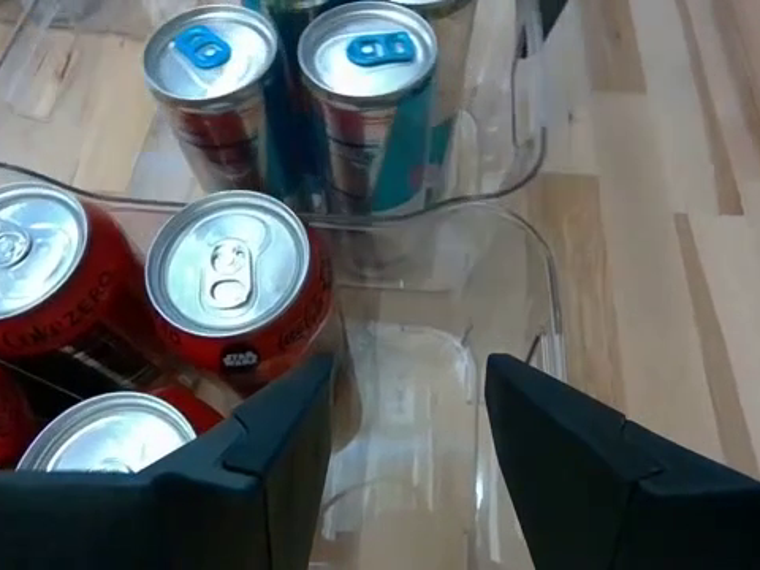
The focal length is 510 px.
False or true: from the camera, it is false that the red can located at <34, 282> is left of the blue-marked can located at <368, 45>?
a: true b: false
b
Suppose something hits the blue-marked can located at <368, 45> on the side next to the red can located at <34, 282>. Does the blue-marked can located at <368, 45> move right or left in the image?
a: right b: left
a
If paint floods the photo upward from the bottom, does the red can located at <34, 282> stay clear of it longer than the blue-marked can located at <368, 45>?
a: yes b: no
b
